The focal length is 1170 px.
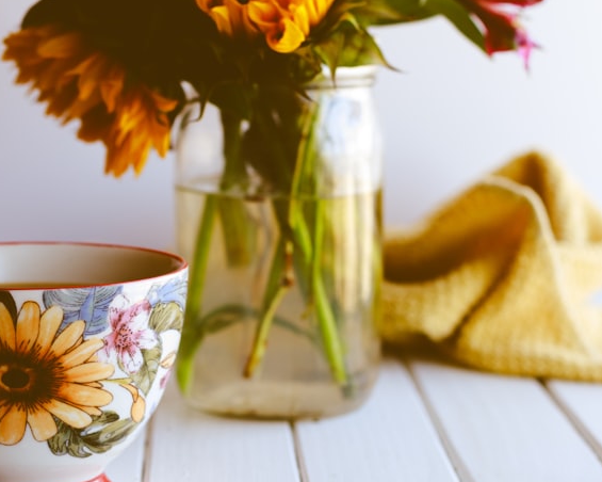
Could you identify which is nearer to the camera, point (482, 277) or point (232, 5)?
point (232, 5)

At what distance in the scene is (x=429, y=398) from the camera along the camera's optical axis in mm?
673

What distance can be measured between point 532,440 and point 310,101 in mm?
206

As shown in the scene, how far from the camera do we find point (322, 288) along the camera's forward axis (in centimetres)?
61

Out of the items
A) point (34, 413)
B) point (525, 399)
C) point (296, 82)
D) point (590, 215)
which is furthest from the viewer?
point (590, 215)

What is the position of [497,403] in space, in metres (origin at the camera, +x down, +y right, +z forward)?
(0.09, 0.11, 0.67)

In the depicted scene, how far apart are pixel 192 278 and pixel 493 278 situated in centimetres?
22

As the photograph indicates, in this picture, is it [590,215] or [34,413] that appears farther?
[590,215]

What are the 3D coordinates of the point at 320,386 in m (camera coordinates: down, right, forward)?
(0.08, 0.01, 0.63)

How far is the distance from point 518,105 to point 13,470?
58cm

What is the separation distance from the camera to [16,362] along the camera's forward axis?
1.45 ft

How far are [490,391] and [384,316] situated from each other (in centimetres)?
9

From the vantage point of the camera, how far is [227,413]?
2.06 feet

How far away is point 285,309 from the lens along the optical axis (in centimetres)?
62

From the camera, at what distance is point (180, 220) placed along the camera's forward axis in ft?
2.10

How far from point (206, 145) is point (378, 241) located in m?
0.11

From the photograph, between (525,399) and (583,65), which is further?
(583,65)

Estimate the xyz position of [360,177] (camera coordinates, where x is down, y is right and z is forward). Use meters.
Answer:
(-0.03, 0.03, 0.62)

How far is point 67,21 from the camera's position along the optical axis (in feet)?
1.78

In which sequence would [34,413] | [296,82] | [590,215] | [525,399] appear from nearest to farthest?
[34,413], [296,82], [525,399], [590,215]

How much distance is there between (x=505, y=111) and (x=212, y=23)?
1.47 feet

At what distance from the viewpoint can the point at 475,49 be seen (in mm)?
908

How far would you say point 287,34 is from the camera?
1.61 feet
